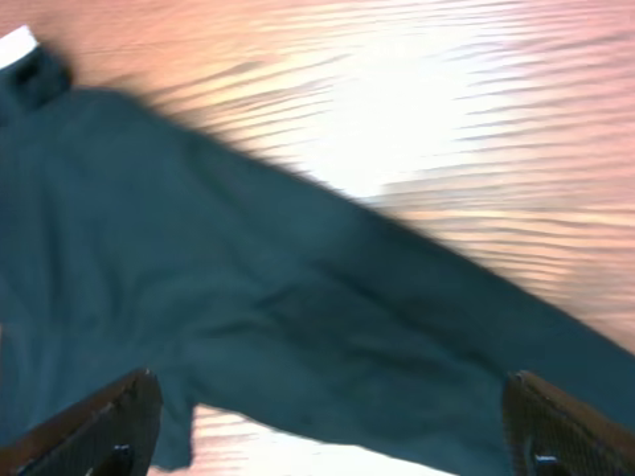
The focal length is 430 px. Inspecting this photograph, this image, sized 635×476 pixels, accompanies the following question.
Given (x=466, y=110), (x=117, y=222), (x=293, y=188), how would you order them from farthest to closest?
(x=117, y=222) → (x=293, y=188) → (x=466, y=110)

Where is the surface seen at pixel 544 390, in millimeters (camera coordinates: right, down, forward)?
(42, 29, 78)

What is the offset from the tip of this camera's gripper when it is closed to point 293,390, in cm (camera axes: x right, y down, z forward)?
(-2.3, 9.3, 26.4)

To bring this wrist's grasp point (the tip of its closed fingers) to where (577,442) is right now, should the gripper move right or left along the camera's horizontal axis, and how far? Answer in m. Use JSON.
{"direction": "right", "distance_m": 0.039}

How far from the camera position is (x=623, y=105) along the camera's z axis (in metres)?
0.288

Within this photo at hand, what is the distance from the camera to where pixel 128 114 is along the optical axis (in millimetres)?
352

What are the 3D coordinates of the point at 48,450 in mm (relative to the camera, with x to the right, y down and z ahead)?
(-38, 30, 61)

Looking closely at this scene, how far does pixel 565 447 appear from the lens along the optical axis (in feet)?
0.229

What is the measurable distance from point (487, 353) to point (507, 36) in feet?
0.765

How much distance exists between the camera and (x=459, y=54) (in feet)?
0.993

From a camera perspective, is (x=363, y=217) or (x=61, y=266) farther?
(x=61, y=266)

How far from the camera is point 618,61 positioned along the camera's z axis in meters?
0.285

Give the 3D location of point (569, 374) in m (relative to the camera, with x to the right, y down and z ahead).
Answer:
(0.188, 0.102, 0.313)

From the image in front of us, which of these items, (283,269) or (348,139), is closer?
(348,139)

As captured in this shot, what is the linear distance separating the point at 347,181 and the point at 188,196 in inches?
5.14

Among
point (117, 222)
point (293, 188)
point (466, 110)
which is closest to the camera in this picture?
point (466, 110)

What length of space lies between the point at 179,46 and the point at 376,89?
15.9cm

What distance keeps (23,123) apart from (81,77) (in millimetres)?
63

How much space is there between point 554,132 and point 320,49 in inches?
7.10

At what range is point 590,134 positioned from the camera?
0.967 feet

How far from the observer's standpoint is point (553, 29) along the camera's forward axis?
0.289 m

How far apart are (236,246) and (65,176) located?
16.2 centimetres

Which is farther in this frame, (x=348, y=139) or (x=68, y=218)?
(x=68, y=218)

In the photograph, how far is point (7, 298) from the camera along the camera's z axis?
1.280 feet

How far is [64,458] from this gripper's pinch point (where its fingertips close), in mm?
51

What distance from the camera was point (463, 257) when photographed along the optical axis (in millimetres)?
321

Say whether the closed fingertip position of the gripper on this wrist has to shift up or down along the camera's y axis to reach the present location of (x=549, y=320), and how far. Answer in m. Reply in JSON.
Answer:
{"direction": "down", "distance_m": 0.027}
